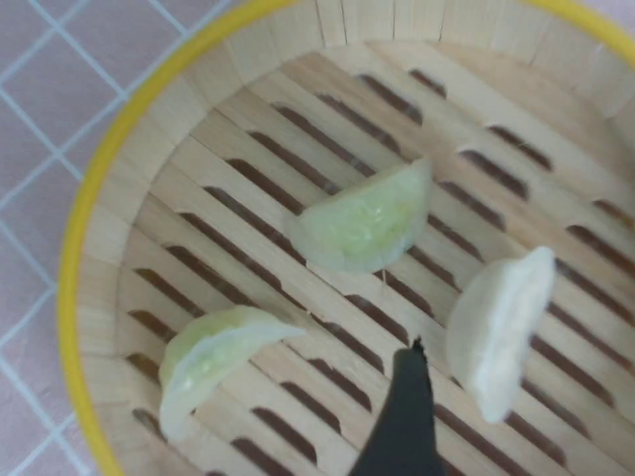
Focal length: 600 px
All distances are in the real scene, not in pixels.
What's the length of the vector from the spot at pixel (208,171) to the spot at pixel (315,386)?

9.0 centimetres

Estimate depth: the spot at pixel (249,195).

Somewhere near 22.9 centimetres.

distance from camera to the spot at pixel (36,199)?

The camera is 23.8 centimetres from the spot at pixel (36,199).

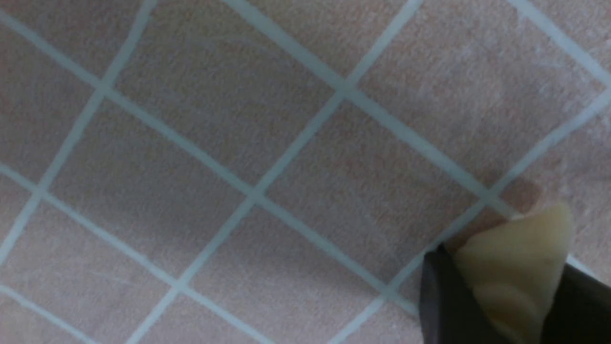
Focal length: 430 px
What's the length of the vector from the spot at pixel (115,88) to the spot at pixel (230,28)?

3.9 centimetres

Estimate depth: the spot at pixel (279,134).

Somewhere near 12.7 centimetres.

distance from camera to the spot at pixel (477,307)?

The camera is 8.6 centimetres from the spot at pixel (477,307).

